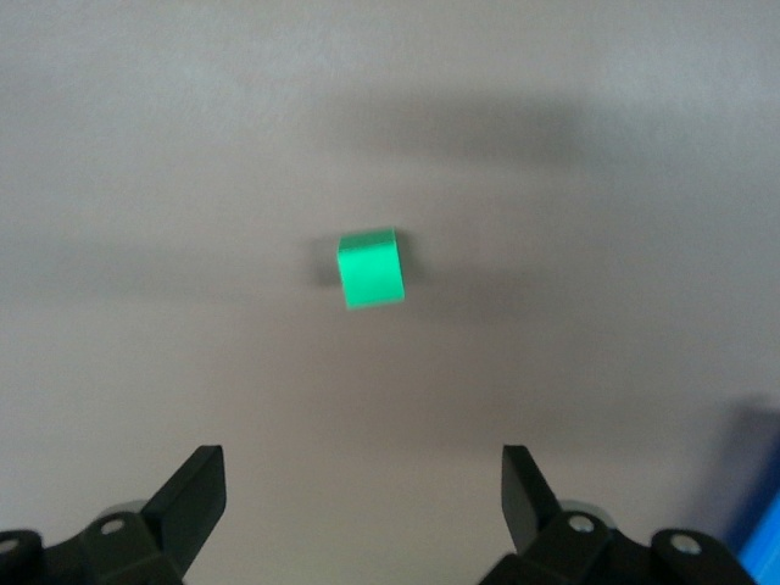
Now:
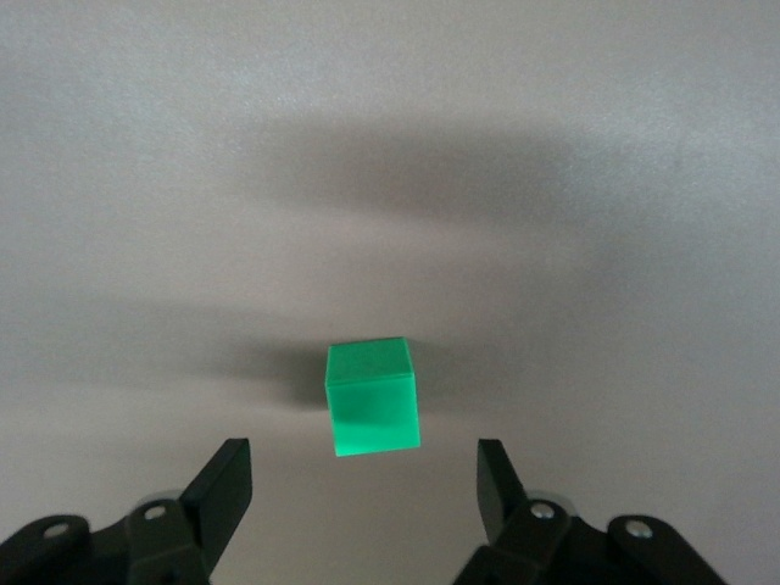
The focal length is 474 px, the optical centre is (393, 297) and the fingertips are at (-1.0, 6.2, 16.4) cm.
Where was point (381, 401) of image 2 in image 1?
[374, 264]
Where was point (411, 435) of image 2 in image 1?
[397, 288]
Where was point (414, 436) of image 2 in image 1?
[400, 289]
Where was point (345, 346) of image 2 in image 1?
[356, 236]
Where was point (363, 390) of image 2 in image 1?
[362, 256]
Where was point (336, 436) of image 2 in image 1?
[346, 292]
